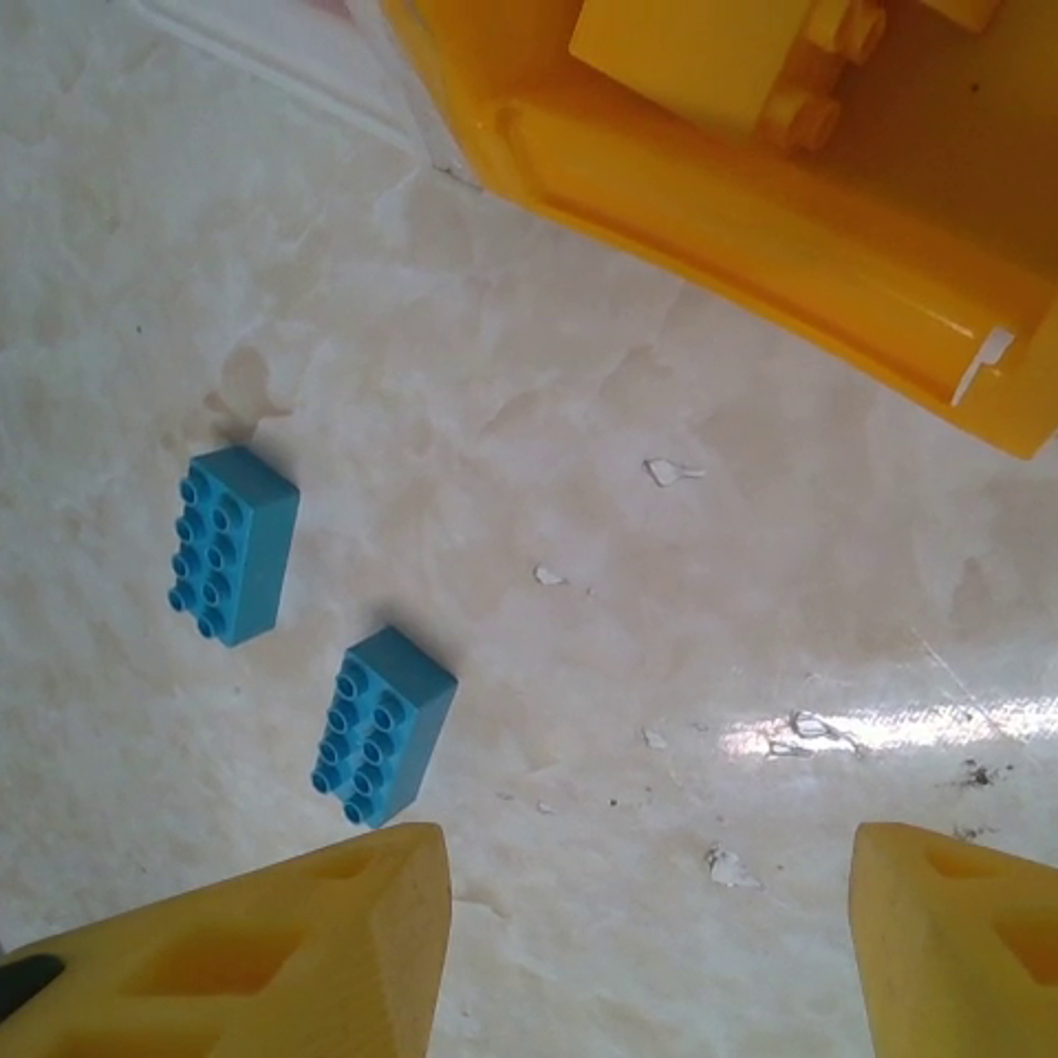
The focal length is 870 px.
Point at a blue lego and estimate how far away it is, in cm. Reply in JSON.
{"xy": [234, 527], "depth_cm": 27.7}
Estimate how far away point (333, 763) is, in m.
0.28
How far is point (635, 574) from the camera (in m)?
0.23
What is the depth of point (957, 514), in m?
0.18
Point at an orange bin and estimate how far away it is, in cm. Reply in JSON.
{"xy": [992, 188], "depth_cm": 15.7}
